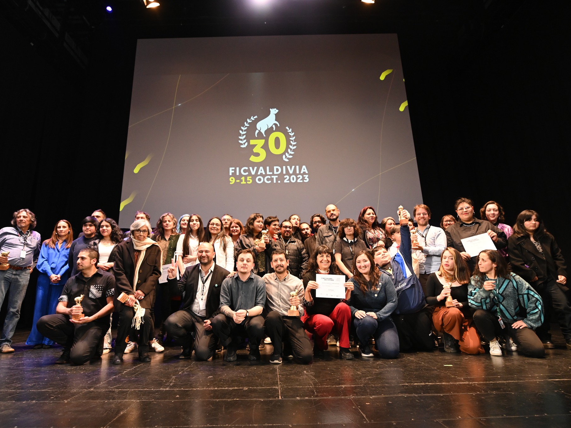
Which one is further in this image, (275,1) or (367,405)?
(275,1)

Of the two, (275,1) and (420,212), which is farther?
(275,1)

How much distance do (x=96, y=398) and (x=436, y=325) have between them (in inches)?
128

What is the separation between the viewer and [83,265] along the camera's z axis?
349 cm

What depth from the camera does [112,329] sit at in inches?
168

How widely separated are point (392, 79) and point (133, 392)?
23.2ft

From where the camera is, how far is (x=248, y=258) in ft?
11.5

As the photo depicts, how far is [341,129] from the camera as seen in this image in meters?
6.80

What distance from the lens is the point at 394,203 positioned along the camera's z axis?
20.9 feet

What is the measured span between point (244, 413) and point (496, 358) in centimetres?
256

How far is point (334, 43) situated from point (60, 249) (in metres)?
6.35

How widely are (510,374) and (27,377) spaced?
3.71 m

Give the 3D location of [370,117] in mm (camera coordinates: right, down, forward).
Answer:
(1678, -1901, 6926)

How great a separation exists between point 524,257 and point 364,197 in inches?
111

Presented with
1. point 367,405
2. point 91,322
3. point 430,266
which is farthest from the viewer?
point 430,266

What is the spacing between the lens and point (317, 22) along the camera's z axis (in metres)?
7.67

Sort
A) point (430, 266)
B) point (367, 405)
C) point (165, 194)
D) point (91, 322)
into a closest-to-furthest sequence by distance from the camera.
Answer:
point (367, 405), point (91, 322), point (430, 266), point (165, 194)

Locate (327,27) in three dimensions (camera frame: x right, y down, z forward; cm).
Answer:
(95, -419, 782)

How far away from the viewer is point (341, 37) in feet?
24.1

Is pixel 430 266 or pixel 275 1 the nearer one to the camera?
pixel 430 266

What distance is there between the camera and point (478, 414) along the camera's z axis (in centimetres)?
184

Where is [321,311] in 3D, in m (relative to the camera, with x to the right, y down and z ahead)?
(0.37, 1.02, 3.65)

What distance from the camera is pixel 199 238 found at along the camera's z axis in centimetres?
441
